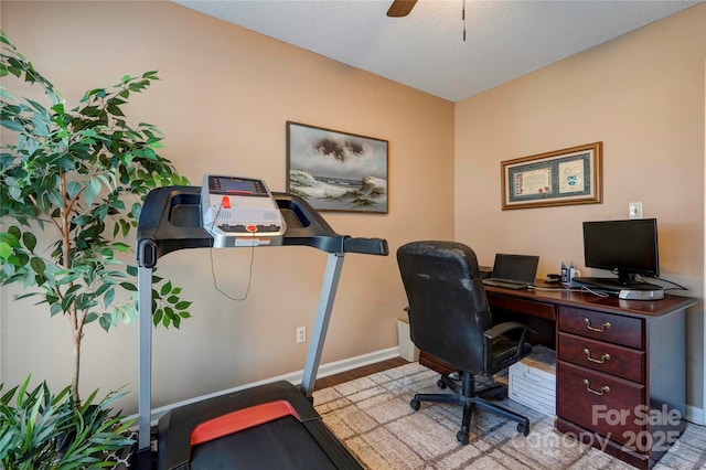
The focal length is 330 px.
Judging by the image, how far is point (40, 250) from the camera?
166 centimetres

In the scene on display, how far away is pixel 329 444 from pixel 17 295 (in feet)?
5.53

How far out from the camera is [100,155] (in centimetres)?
153

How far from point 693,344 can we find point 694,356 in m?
0.07

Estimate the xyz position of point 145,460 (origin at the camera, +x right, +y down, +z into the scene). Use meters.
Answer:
(-0.79, 0.86, 1.26)

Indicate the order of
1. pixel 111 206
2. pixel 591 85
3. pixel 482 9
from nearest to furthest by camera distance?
pixel 111 206, pixel 482 9, pixel 591 85

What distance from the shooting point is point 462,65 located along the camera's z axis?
269 centimetres

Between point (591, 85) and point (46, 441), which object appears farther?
point (591, 85)

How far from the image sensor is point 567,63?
2.56 metres

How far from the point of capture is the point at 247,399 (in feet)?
5.29

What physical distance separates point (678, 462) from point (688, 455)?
0.11 m

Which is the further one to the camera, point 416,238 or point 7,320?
point 416,238

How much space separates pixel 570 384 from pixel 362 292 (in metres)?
1.53

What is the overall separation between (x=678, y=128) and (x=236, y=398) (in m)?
2.99

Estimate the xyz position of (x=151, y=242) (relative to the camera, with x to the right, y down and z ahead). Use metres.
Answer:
(-0.63, 0.02, 1.03)

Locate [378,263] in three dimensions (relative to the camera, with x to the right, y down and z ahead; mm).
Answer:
(228, 248, 2906)

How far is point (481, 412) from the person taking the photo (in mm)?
2109

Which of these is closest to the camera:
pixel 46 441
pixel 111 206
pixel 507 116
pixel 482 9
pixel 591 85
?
pixel 46 441

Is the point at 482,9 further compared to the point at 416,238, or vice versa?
the point at 416,238

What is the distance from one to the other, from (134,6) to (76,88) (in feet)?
1.94

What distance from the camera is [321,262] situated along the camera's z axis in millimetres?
2582

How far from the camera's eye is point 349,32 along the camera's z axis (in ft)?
7.38

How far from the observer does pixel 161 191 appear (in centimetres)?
130
